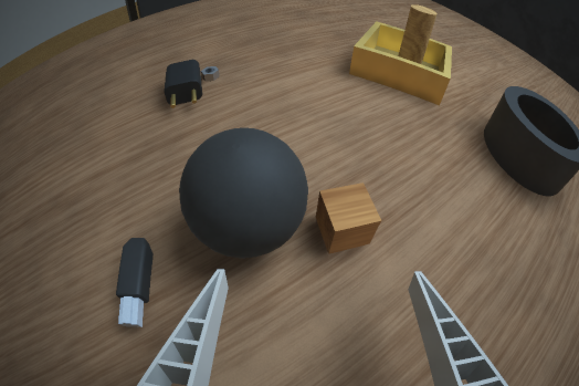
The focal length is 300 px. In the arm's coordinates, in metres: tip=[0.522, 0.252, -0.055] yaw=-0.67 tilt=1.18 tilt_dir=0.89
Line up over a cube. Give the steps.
Cube: at (346, 217)
Going straight down, the gripper lands at: (314, 304)
Offset right in the image ≈ 0.015 m
Offset up in the image ≈ 0.039 m
Image right, in the arm's axes = (cos(yaw), sin(yaw)) = (cos(-0.67), sin(-0.67)) = (0.784, -0.621)
Image up, in the arm's axes = (-sin(yaw), cos(yaw)) = (0.621, 0.784)
Move = offset right · image right + offset up · image up = 0.015 · (0.784, -0.621) + 0.039 · (0.621, 0.784) = (0.036, 0.021) m
Goal = tip + move = (0.522, 0.252) + (0.036, 0.021) = (0.558, 0.273) m
Distance to move = √(0.036² + 0.021²) = 0.042 m
Lined up before the move (within 0.02 m)? 0.042 ≥ 0.02, so no
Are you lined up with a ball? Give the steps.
Ball: at (243, 193)
Going straight down, the gripper lands at: (314, 304)
Offset right in the image ≈ -0.034 m
Offset up in the image ≈ 0.027 m
Image right, in the arm's axes = (cos(yaw), sin(yaw)) = (cos(-0.67), sin(-0.67)) = (0.784, -0.621)
Image up, in the arm's axes = (-sin(yaw), cos(yaw)) = (0.621, 0.784)
Move = offset right · image right + offset up · image up = -0.034 · (0.784, -0.621) + 0.027 · (0.621, 0.784) = (-0.010, 0.042) m
Goal = tip + move = (0.522, 0.252) + (-0.010, 0.042) = (0.512, 0.294) m
Distance to move = √((-0.010)² + 0.042²) = 0.043 m
Lined up (within 0.02 m)? 0.043 ≥ 0.02, so no
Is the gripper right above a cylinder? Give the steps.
Cylinder: at (417, 33)
Going straight down, the gripper lands at: (314, 304)
Offset right in the image ≈ 0.103 m
Offset up in the image ≈ 0.244 m
Image right, in the arm's axes = (cos(yaw), sin(yaw)) = (cos(-0.67), sin(-0.67)) = (0.784, -0.621)
Image up, in the arm's axes = (-sin(yaw), cos(yaw)) = (0.621, 0.784)
Move = offset right · image right + offset up · image up = 0.103 · (0.784, -0.621) + 0.244 · (0.621, 0.784) = (0.232, 0.127) m
Goal = tip + move = (0.522, 0.252) + (0.232, 0.127) = (0.754, 0.379) m
Distance to move = √(0.232² + 0.127²) = 0.264 m
Lined up (within 0.02 m)? 0.264 ≥ 0.02, so no
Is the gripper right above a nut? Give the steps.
Nut: at (210, 73)
Going straight down, the gripper lands at: (314, 304)
Offset right in the image ≈ -0.102 m
Offset up in the image ≈ 0.210 m
Image right, in the arm's axes = (cos(yaw), sin(yaw)) = (cos(-0.67), sin(-0.67)) = (0.784, -0.621)
Image up, in the arm's axes = (-sin(yaw), cos(yaw)) = (0.621, 0.784)
Move = offset right · image right + offset up · image up = -0.102 · (0.784, -0.621) + 0.210 · (0.621, 0.784) = (0.050, 0.228) m
Goal = tip + move = (0.522, 0.252) + (0.050, 0.228) = (0.572, 0.480) m
Distance to move = √(0.050² + 0.228²) = 0.233 m
Lined up (within 0.02 m)? 0.233 ≥ 0.02, so no
